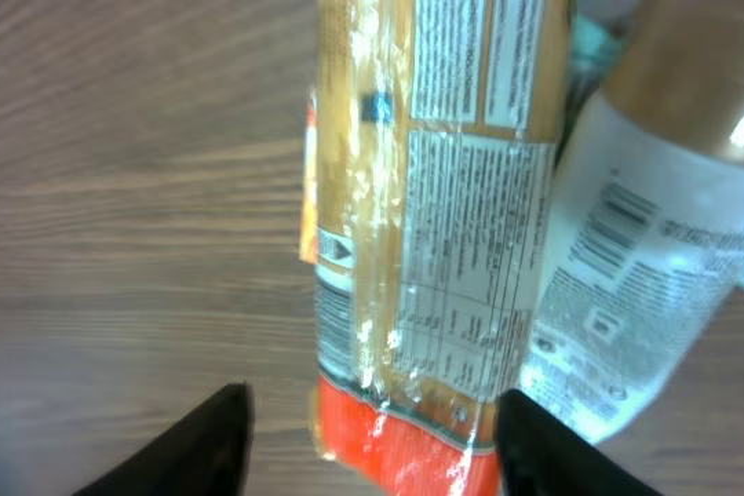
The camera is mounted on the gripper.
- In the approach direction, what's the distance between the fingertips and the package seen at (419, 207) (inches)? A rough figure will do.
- The forward distance from the fingertips along the gripper's pointing direction to the package seen at (419, 207) is 2 in.
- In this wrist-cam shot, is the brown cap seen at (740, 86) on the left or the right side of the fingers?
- The lateral correction needed for the brown cap seen at (740, 86) is to the right.
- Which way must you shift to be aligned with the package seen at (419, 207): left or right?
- To line up with the package seen at (419, 207), the gripper must shift right.
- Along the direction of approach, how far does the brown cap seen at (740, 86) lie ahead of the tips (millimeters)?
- Along the gripper's pointing direction, the brown cap seen at (740, 86) lies ahead of the fingertips by 16 mm.
